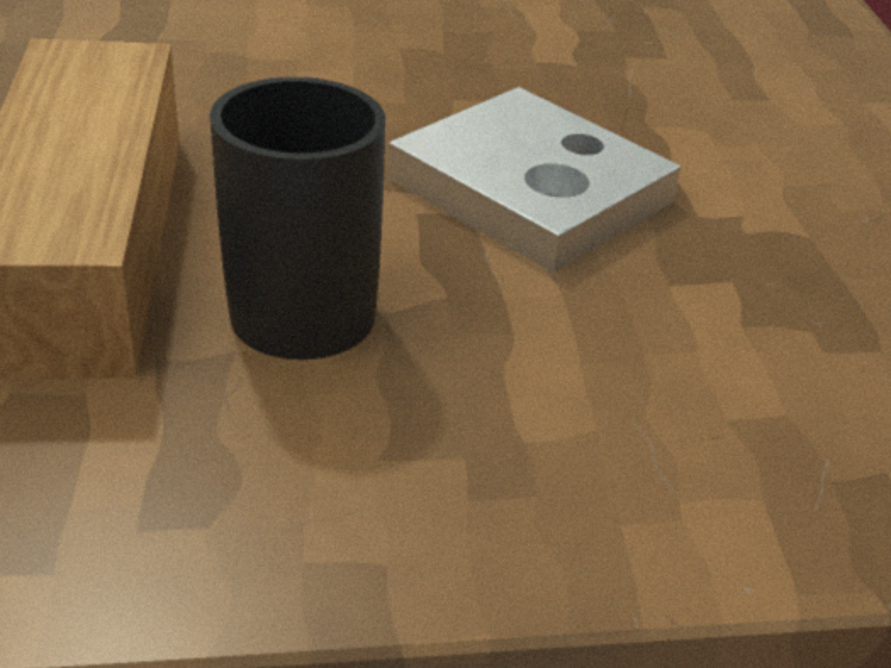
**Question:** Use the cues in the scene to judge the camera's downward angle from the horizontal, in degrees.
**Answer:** 38

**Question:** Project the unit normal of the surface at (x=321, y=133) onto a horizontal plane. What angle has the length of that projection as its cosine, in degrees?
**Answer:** 0

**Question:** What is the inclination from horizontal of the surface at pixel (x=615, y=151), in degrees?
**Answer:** 0

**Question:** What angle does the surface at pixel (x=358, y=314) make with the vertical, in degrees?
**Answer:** 3

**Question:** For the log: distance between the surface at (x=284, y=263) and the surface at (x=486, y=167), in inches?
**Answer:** 4

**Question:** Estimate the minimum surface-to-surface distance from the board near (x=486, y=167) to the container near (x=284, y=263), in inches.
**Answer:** 2

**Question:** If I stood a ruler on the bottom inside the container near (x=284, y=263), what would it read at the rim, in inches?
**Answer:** 2

